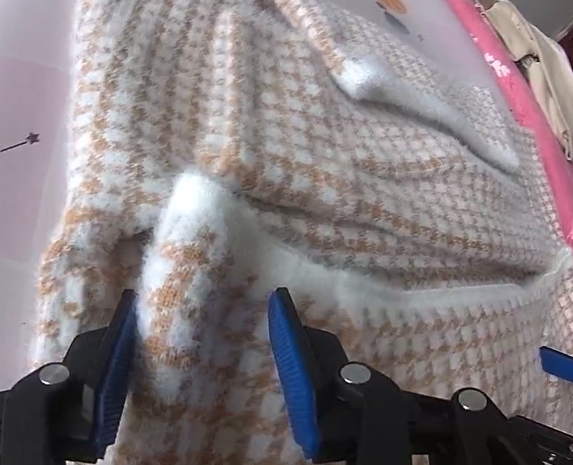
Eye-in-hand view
Can you tell how far the houndstooth sweater at 271,153 is from the camera? In cm, please. Write unknown for anything that's not in the picture.
15.8
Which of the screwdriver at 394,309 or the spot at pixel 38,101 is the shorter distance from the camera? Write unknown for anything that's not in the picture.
unknown
For this image, determine the depth of the white fuzzy hem at 199,205. In cm, please. Write unknown for anything that's not in the picture.
11.9
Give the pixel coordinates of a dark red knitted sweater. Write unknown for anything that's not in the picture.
unknown
